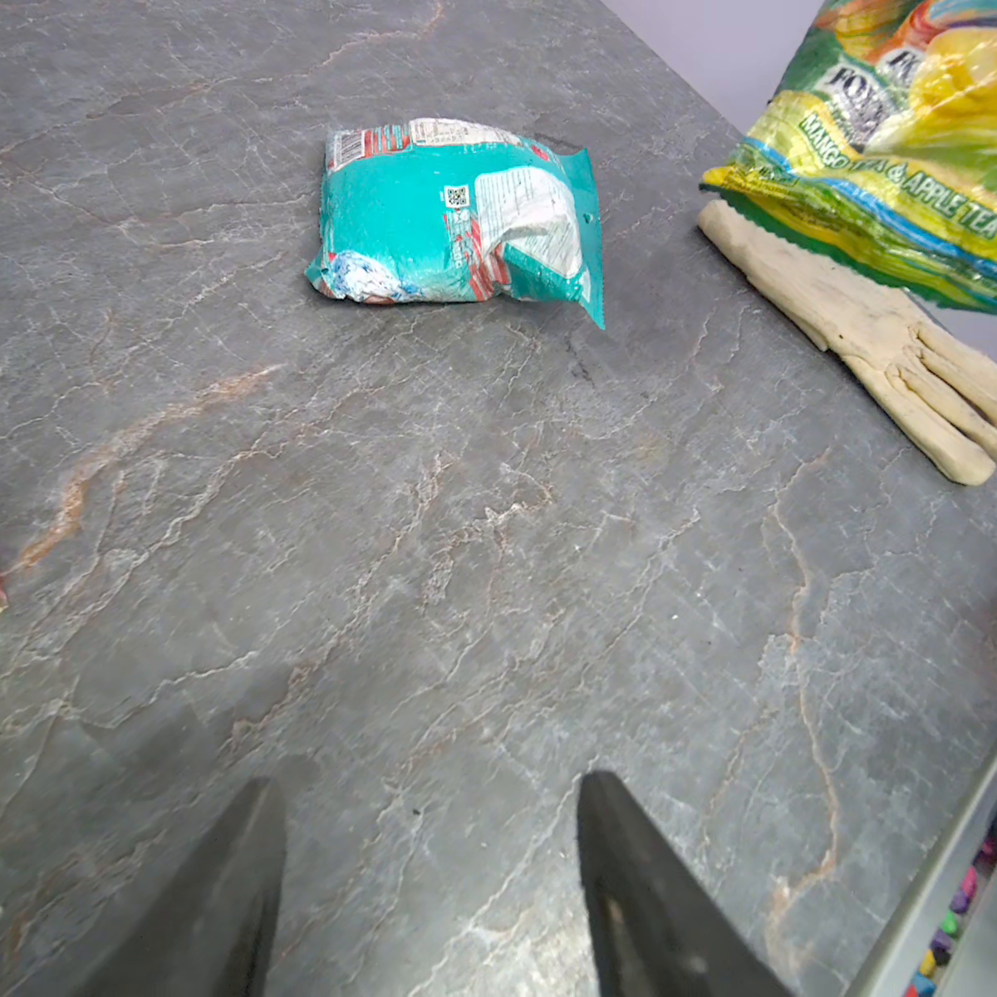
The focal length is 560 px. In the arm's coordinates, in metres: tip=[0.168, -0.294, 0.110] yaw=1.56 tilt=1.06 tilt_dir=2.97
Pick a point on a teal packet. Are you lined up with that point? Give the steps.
Teal packet: at (458, 213)
Spot straight below the gripper: (331, 844)
Offset right in the picture ≈ 0.037 m
Offset up in the picture ≈ 0.249 m
Picture right, in the arm's axes = (cos(yaw), sin(yaw)) = (cos(1.56), sin(1.56)) = (0.011, 1.000)
Picture up, in the arm's axes = (-sin(yaw), cos(yaw)) = (-1.000, 0.011)
Move = offset right × picture right + offset up × picture up = 0.037 × (0.011, 1.000) + 0.249 × (-1.000, 0.011) = (-0.249, 0.040) m
Target = tip + move = (0.168, -0.294) + (-0.249, 0.040) = (-0.081, -0.254) m
Distance to move = √((-0.249)² + 0.040²) = 0.252 m
Lined up (within 0.02 m)? 0.252 ≥ 0.02, so no
